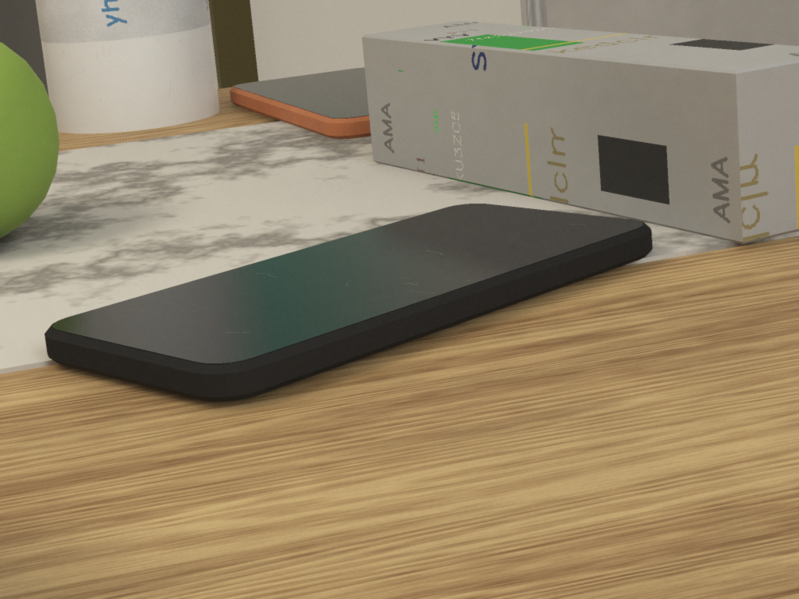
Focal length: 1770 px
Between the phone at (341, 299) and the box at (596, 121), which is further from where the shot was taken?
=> box
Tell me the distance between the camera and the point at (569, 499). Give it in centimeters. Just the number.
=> 30.2
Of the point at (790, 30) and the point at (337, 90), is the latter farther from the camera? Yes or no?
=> no
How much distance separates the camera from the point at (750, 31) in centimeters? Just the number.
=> 520.2
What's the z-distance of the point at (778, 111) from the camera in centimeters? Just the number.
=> 46.2
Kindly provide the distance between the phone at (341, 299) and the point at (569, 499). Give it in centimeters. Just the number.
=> 12.3
